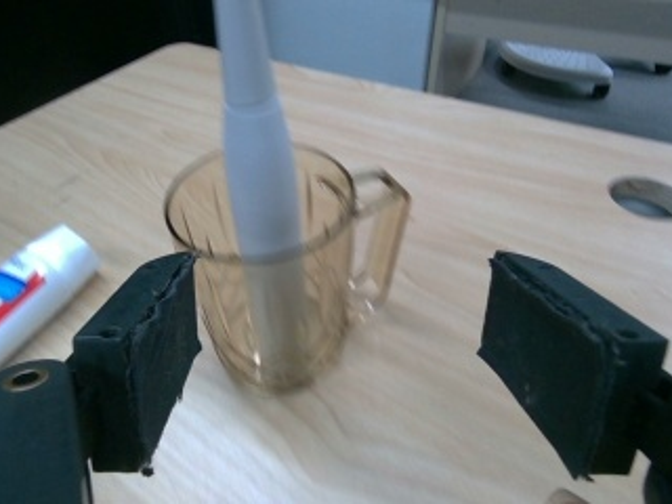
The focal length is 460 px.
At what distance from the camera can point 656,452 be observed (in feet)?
0.23

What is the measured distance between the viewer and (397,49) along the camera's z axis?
1355mm

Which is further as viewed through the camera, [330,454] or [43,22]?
[43,22]

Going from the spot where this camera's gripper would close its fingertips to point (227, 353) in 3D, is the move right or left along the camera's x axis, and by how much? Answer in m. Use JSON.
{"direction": "left", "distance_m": 0.052}

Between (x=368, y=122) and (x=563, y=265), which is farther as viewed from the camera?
(x=368, y=122)

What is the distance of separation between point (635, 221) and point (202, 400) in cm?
30.0

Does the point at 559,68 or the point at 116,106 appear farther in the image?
the point at 559,68

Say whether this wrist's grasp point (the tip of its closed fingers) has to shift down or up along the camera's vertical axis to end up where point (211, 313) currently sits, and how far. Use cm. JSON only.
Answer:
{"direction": "down", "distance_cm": 2.0}

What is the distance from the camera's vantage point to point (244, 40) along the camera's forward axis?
0.12 meters

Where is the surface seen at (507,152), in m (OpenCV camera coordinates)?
(0.139, -0.082, 0.384)

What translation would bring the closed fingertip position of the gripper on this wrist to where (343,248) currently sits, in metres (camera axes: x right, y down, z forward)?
(0.002, -0.008, 0.070)

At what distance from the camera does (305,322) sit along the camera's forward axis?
194 millimetres

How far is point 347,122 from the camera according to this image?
1.389ft

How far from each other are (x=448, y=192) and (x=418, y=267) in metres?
0.08

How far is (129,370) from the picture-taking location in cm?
6.6

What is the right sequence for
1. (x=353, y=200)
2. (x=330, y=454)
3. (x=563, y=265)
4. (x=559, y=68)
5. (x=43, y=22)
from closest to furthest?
(x=353, y=200), (x=330, y=454), (x=563, y=265), (x=43, y=22), (x=559, y=68)

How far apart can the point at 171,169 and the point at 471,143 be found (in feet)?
0.83

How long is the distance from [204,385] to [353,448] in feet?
0.27

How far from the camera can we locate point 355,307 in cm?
26.3

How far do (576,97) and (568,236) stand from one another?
1.54 m

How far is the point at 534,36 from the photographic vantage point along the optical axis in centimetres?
121.6

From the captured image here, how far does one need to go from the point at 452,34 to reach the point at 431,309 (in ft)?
4.38

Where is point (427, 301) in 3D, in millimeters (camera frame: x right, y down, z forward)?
(53, 29, 272)

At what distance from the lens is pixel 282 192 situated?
151mm

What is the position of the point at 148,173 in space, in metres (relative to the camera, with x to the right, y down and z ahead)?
(-0.157, -0.066, 0.371)

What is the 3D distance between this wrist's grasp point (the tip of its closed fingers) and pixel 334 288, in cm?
8.2

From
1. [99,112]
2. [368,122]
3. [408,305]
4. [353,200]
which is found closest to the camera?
[353,200]
